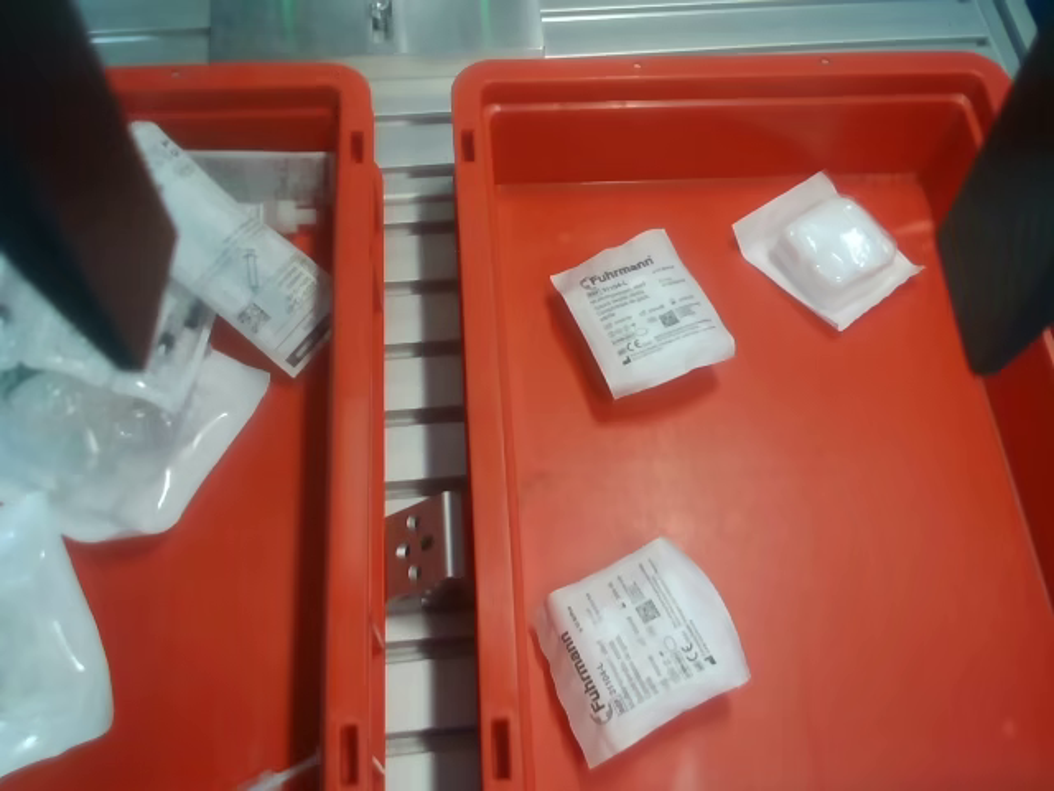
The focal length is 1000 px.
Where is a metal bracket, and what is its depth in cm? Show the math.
Position in the image: (425, 531)
Opposite edges: (425, 500), (425, 602)
Apparent size = 602 - 500 = 102 px
Real size ~ 4.6 cm
Distance from the camera = focal length * real size / apparent size = 1000 * 4.6 / 102 = 45.1 cm
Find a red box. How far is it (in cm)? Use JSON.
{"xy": [825, 468], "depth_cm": 51.2}
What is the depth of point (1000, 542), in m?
0.50
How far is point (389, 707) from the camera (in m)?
0.45
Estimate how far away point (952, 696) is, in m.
0.46
